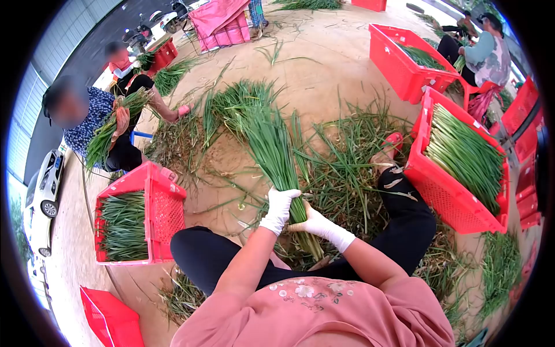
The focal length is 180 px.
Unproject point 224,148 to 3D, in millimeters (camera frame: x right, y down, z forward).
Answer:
(-292, -130, 930)

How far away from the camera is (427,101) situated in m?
0.475

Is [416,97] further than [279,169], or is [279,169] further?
[416,97]

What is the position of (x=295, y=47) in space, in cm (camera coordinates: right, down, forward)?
(14.2, -103.4, 120.3)

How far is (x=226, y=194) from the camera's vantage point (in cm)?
81.2

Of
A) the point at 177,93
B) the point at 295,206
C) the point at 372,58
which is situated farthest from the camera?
the point at 177,93

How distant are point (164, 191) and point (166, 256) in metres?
0.311

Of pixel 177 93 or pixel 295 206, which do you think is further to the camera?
pixel 177 93

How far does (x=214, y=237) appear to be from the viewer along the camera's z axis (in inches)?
18.15

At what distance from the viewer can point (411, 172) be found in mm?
527

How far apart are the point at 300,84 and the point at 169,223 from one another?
1069mm

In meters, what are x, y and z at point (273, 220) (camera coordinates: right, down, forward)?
(-0.011, 0.116, 0.419)

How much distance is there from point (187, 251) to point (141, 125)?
55.57 inches

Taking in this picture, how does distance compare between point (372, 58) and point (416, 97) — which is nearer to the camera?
point (416, 97)

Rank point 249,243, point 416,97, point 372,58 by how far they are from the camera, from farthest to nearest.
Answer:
point 372,58
point 416,97
point 249,243

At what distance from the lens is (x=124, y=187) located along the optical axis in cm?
63.5

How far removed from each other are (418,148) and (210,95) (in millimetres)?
1269

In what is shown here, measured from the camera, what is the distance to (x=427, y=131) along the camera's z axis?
1.427 ft

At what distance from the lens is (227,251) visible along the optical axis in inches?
18.29

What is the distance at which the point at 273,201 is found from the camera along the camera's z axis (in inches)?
18.00

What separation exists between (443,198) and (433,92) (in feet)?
1.489

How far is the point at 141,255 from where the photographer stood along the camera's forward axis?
1.858ft

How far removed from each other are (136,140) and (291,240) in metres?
1.595
